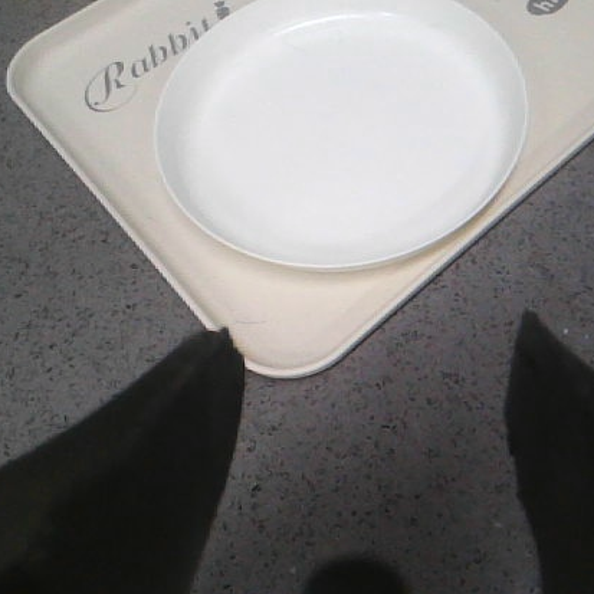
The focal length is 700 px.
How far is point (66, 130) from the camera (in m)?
0.381
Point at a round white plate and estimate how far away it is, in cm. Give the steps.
Pixel: (343, 121)
Opposite edges: (156, 125), (525, 125)
Apparent size = 525 - 156 = 369 px
Real size ≈ 18.2 cm
Depth = focal length * real size / apparent size = 700 * 18.2 / 369 = 34.5 cm
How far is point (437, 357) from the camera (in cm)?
29.7
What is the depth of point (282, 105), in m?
0.373
